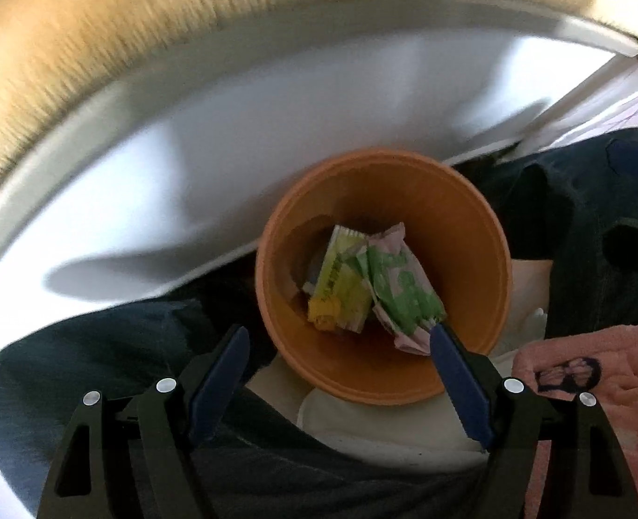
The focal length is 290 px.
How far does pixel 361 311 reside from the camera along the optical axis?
15.29 inches

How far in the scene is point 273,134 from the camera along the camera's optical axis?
6.61 inches

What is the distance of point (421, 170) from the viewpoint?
10.30 inches

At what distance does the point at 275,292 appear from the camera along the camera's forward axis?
0.874 ft

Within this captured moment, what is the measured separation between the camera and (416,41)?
4.26 inches

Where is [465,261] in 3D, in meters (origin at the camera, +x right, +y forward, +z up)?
(0.170, 0.304, -0.002)

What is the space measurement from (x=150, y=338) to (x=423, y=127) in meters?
0.296

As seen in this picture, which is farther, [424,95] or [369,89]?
[424,95]

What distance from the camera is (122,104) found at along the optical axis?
0.228 feet

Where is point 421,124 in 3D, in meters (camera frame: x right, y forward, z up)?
(0.096, 0.241, 0.130)

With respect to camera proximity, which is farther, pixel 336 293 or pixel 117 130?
pixel 336 293

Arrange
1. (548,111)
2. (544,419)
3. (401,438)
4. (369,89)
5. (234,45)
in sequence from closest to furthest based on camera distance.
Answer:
(544,419), (234,45), (369,89), (401,438), (548,111)

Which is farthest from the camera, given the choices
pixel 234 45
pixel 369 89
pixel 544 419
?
pixel 369 89

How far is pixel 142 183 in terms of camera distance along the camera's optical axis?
0.144 m

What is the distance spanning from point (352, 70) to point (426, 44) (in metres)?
0.044

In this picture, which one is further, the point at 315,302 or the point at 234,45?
the point at 315,302

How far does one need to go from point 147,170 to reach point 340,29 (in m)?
0.122

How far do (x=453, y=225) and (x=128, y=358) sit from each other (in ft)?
1.093

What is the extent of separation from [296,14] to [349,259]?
32.9 cm

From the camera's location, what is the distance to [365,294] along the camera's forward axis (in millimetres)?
382

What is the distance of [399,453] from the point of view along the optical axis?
20.1 centimetres

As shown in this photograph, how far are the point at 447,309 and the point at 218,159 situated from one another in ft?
1.006

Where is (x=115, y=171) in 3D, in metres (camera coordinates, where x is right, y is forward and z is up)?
(-0.107, 0.116, 0.044)
